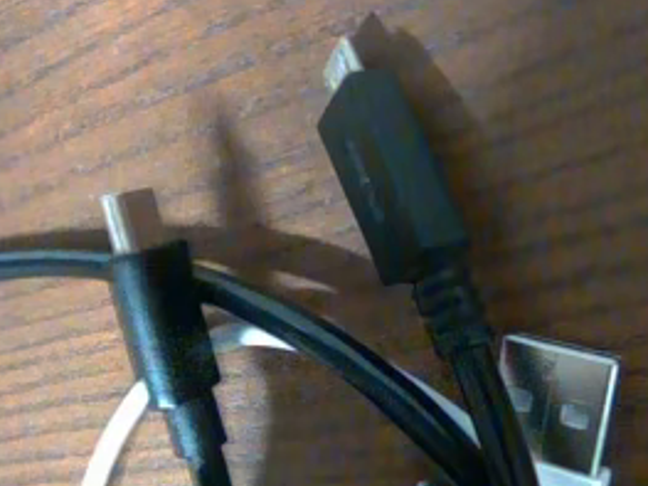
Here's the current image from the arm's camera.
est. distance the point at (518, 186) to the point at (200, 114) (cm): 4.3
camera range to the point at (40, 358) (cm): 12.4
the point at (521, 141) camera range (cm): 8.7
line length the point at (40, 358) to the point at (385, 215) (cm): 6.7
measured depth of the point at (518, 186) (cm): 8.8
camera depth of the point at (503, 361) (cm): 8.9
camera-to-point at (459, 166) distance (cm): 9.0
distance from camera to the point at (200, 114) (cm): 10.6
